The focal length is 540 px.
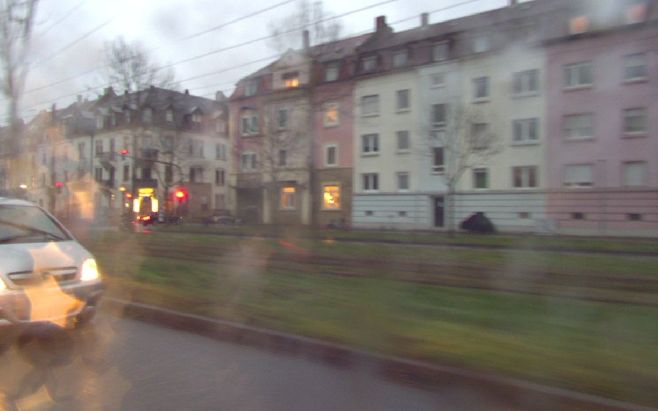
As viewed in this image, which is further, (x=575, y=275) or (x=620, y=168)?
(x=620, y=168)

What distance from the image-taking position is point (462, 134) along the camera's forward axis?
39.2 metres

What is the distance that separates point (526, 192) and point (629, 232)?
6193mm

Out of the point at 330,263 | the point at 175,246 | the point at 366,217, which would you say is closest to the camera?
the point at 330,263

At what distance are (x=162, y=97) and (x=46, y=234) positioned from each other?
23.2m

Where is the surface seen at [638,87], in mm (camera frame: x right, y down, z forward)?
(17939, -6681, 33112)

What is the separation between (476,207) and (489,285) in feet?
99.4

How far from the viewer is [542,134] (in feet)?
119

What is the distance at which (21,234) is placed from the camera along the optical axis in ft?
20.7

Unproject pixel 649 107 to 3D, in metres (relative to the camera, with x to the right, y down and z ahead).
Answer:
(18.33, -5.50, 32.81)

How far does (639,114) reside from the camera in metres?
33.2

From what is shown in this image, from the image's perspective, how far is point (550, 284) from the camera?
371 inches

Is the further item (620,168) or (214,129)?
(214,129)

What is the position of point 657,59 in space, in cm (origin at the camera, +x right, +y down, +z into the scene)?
(1871, -815, 3263)

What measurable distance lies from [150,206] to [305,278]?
5276 centimetres

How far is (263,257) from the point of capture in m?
14.2

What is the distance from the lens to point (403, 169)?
42.1 m

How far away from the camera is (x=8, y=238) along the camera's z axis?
6346 mm

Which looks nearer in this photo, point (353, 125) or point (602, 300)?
point (602, 300)

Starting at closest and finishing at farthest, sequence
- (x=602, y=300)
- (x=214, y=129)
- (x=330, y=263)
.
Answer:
(x=602, y=300), (x=330, y=263), (x=214, y=129)

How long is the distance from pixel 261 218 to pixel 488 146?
22699mm

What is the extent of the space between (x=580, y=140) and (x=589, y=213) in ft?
14.6

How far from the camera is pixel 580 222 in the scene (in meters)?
34.8
